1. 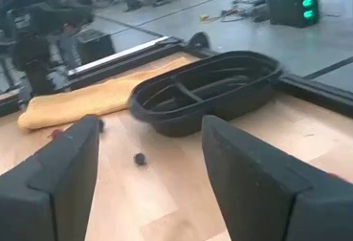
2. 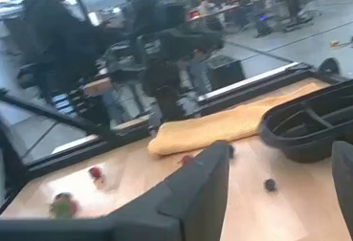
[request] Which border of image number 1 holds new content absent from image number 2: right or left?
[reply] Right.
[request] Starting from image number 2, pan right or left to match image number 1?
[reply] Right.
